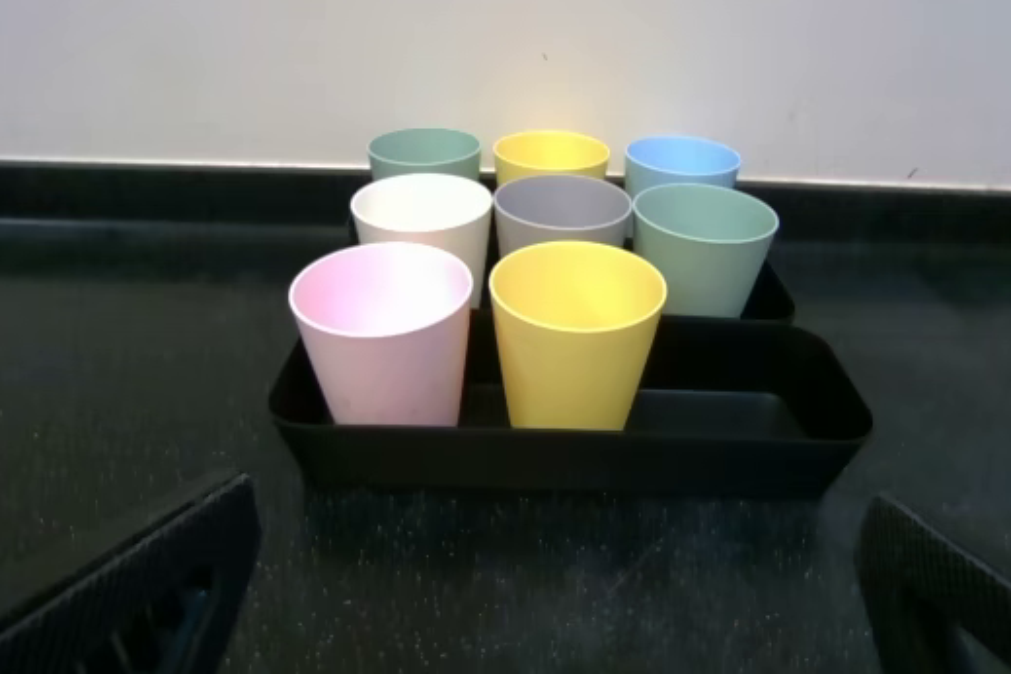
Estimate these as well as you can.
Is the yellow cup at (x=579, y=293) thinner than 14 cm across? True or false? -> True
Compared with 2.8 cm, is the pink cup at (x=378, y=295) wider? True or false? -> True
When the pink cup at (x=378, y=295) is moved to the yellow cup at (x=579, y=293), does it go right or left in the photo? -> Right
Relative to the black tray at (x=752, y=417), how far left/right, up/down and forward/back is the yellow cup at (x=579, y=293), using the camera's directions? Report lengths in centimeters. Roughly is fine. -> Left 9 cm, up 6 cm, back 3 cm
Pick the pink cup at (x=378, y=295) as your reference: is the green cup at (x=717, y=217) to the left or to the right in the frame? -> Right
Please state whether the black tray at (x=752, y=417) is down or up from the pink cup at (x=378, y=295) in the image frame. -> Down
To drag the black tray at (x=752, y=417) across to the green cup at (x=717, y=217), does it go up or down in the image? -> Up
